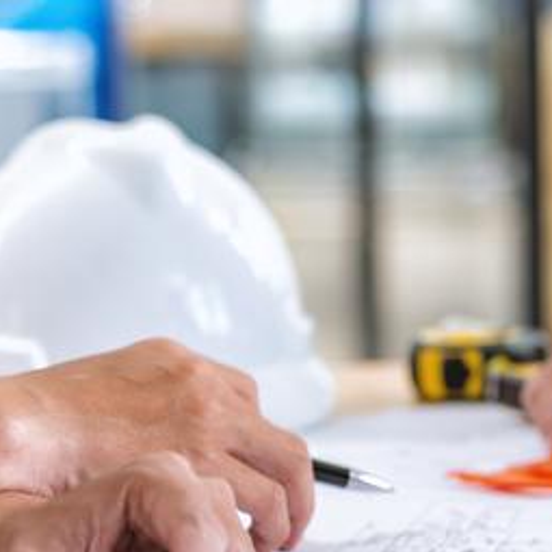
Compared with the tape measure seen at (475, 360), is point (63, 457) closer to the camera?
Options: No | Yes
Yes
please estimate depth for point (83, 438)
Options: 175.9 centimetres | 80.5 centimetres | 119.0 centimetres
119.0 centimetres
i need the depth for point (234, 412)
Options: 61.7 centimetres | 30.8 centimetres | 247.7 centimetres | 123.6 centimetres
123.6 centimetres
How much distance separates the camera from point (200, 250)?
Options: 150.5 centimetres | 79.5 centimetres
150.5 centimetres
